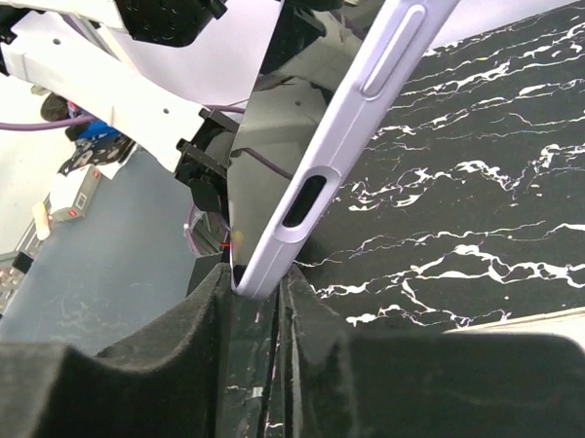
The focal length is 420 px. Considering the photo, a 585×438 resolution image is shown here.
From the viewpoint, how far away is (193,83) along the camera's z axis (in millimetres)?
738

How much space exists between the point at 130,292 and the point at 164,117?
0.850 ft

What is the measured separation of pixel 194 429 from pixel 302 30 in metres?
0.10

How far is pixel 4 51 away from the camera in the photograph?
1.267 feet

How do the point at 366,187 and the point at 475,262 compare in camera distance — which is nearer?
the point at 475,262

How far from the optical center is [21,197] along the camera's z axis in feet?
6.74

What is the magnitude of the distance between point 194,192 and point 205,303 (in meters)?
0.36

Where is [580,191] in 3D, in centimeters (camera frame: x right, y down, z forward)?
(25.7, -2.5, 38.3)

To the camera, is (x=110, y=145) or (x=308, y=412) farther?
(x=110, y=145)

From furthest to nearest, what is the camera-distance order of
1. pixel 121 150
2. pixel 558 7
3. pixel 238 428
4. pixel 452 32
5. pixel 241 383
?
pixel 121 150 → pixel 452 32 → pixel 558 7 → pixel 241 383 → pixel 238 428

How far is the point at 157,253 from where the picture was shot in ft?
1.93

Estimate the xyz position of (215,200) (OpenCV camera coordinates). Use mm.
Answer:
(-82, -20, 452)

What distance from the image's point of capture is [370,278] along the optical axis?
0.42 meters

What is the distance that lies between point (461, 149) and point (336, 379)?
1.579 ft

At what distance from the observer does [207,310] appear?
0.10m

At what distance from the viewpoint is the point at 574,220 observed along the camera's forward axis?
36.8 centimetres

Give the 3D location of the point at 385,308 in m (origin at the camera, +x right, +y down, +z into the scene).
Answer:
(0.085, 0.082, 0.390)

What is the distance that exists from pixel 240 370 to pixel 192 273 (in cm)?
16.0

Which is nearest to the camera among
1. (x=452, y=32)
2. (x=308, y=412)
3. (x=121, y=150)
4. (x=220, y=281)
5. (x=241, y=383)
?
(x=308, y=412)

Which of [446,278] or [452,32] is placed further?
[452,32]

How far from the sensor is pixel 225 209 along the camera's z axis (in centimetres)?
46.8

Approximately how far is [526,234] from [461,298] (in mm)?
83

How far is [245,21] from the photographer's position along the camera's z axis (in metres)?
0.64
